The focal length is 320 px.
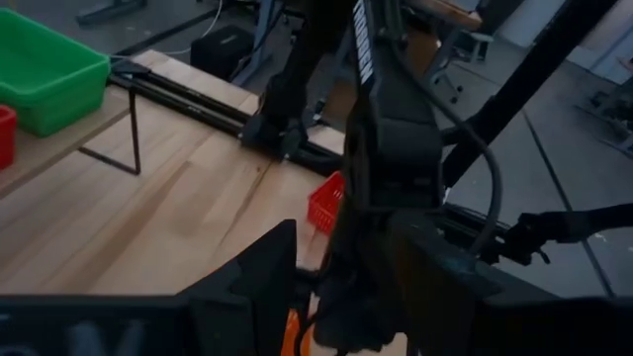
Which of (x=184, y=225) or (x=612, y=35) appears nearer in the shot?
(x=184, y=225)

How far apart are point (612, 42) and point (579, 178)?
3316 mm

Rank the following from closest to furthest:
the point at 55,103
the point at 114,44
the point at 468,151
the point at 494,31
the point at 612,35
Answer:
the point at 55,103 → the point at 468,151 → the point at 114,44 → the point at 494,31 → the point at 612,35

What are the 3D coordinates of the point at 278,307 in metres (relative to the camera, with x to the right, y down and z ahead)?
(-0.010, 0.032, 0.080)

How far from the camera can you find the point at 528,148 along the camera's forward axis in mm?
3464

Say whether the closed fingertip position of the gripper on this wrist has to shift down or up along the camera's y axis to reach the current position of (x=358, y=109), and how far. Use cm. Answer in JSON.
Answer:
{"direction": "up", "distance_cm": 8.0}

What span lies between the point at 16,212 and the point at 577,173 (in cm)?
440.4

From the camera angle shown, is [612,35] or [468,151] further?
[612,35]

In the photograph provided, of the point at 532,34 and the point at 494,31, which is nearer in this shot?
the point at 494,31

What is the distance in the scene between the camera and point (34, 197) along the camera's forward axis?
0.469 meters

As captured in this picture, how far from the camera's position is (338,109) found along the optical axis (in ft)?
8.315

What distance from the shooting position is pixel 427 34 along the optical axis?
7.527 ft

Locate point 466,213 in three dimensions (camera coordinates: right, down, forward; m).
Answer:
(0.350, 0.076, 0.756)

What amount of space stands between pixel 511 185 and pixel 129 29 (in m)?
3.425

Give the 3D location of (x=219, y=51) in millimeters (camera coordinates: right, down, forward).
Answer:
(-699, -907, 2240)

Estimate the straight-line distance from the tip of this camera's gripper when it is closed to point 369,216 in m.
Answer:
0.144

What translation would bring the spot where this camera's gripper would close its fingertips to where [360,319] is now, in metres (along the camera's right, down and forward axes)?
(0.025, 0.098, 0.159)

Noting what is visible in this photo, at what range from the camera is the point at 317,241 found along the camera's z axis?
58.6cm

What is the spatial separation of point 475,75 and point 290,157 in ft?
15.730

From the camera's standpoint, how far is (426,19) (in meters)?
2.287

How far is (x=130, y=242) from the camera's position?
0.470 meters

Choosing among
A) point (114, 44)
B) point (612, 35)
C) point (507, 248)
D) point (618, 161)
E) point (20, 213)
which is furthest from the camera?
point (612, 35)

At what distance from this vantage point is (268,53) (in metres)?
2.930

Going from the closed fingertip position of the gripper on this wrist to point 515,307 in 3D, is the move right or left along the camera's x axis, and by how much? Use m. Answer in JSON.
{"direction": "right", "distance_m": 0.024}

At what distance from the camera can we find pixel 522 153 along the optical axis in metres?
3.314

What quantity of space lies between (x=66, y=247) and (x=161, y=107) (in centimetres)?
36.2

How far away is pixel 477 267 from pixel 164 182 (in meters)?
0.580
